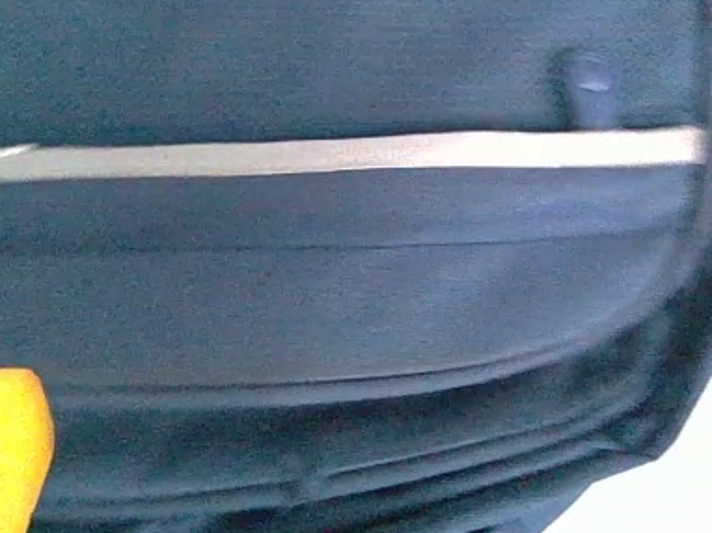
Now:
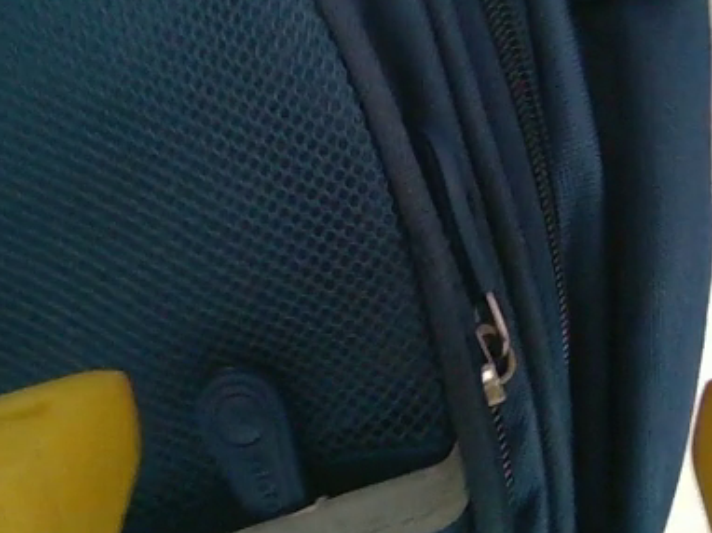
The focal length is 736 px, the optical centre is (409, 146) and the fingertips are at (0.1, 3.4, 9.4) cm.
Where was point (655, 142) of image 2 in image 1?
out of view
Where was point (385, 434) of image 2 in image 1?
[665, 108]
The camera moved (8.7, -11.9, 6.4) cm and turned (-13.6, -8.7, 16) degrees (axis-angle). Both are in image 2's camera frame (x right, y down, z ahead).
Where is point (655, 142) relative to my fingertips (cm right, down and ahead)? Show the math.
Same point in image 1: out of view, so can't triangulate
Estimated depth ≈ 13.2 cm
Right of the camera = (x - centre x) · depth / focal length = (655 - 409) · 13.2 / 736 = 4.4 cm
Down from the camera = (y - centre y) · depth / focal length = (142 - 146) · 13.2 / 736 = -0.1 cm
From the fingertips = (right, down, depth) - fingertips = (4.4, -0.1, 13.2) - (0.1, 3.4, 9.4) = (4.3, -3.5, 3.8) cm
If I closed now, would that point be between the fingertips? no
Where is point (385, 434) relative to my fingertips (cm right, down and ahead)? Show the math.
Same point in image 1: (665, 108)
Lens distortion: small
Without the rotation = (665, 108) rotated by (13.6, 8.7, -16) degrees = (766, -177)
Parallax in y = -177 - 434 = -611 px
Pixels from centre = -177 - 146 = -323 px
Depth = (focal length · move down - pixels from centre · move ahead) / parallax = (736 · (-11.9) - (-323) · 6.4) / (-611) = (-8758.4 - (-2067.2)) / (-611) = -6691.2 / (-611) = 11.0 cm
Right of the camera = (x - centre x) · depth / focal length = (385 - 409) · 11.0 / 736 = -0.4 cm
Down from the camera = (y - centre y) · depth / focal length = (434 - 146) · 11.0 / 736 = 4.3 cm
From the fingertips = (right, down, depth) - fingertips = (-0.4, 4.3, 11.0) - (0.1, 3.4, 9.4) = (-0.5, 0.9, 1.6) cm
If I closed now, would that point be between the fingertips? maybe
